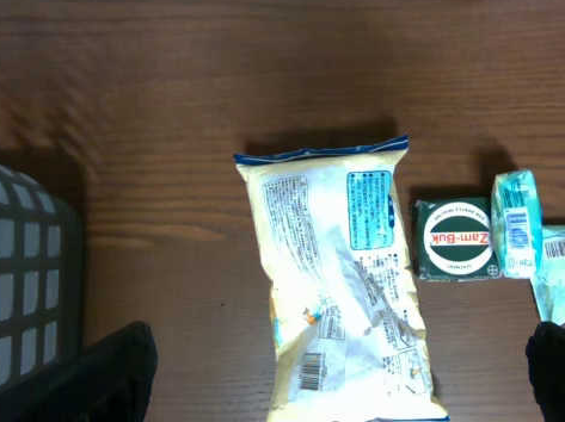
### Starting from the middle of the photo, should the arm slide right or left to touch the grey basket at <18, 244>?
Left.

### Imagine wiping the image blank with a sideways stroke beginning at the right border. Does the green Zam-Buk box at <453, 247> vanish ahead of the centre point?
Yes.

